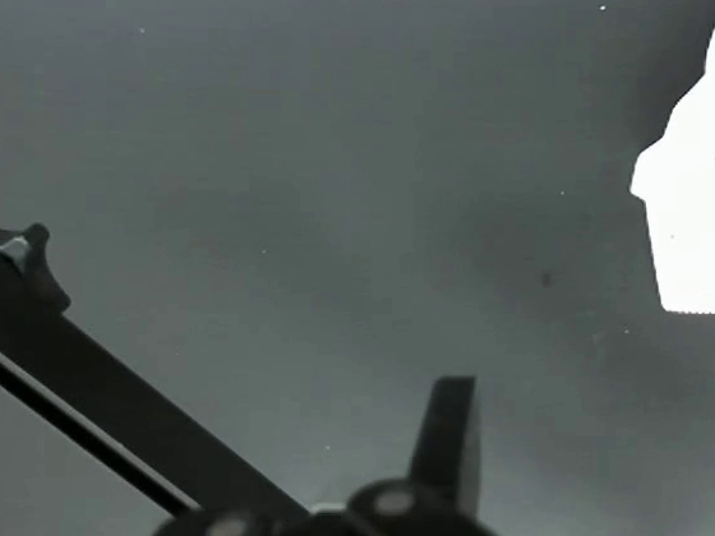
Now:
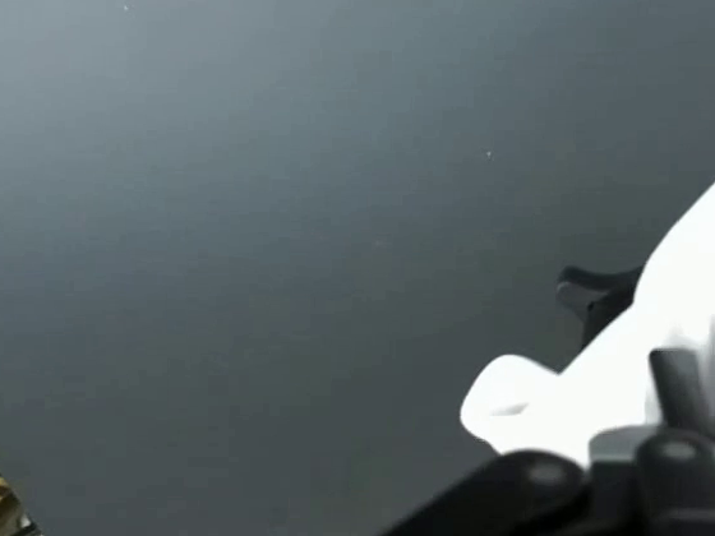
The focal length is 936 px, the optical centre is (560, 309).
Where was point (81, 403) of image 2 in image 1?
out of view
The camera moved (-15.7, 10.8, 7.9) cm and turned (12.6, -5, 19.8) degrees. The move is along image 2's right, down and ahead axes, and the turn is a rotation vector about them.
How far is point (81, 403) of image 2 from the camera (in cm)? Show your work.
Match in image 1: out of view, so can't triangulate
Estimated depth ≈ 51.2 cm
